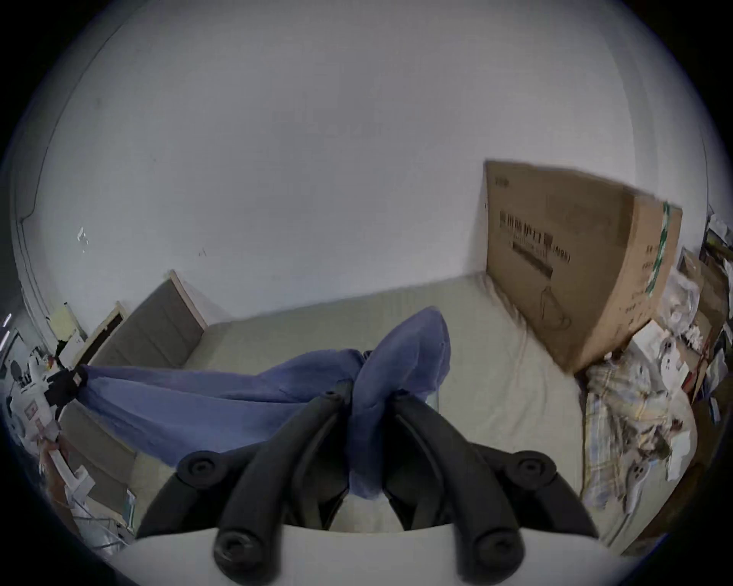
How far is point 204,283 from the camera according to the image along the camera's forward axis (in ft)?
2.908

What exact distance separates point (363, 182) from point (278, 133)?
35.8 centimetres

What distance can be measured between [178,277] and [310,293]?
74.7 cm

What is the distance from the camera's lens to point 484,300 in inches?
28.78

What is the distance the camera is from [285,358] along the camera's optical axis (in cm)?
69.4

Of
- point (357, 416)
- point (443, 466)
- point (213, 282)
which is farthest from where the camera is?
point (213, 282)

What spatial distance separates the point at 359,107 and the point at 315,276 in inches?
26.49

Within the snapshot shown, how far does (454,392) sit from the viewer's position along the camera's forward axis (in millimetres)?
474

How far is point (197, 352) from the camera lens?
0.826 m

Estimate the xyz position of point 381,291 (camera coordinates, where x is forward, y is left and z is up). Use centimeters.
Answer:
(93.6, -6.6, 0.9)

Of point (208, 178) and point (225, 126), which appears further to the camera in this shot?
point (208, 178)

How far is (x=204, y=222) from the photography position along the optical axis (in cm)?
72.8

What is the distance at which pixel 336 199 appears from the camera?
731mm

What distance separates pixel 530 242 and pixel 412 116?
0.566 metres

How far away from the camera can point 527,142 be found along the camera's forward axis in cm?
57.5

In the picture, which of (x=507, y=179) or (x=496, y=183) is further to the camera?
(x=496, y=183)

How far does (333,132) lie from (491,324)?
0.828 metres

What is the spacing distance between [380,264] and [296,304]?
0.431 meters

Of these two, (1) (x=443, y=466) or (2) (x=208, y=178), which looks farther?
(2) (x=208, y=178)

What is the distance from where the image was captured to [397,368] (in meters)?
0.095

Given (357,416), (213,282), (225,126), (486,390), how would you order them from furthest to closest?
1. (213,282)
2. (225,126)
3. (486,390)
4. (357,416)

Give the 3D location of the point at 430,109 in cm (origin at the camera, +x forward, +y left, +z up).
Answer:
(54.9, -22.0, 63.5)

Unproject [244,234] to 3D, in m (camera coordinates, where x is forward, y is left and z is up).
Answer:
(0.778, 0.498, 0.240)
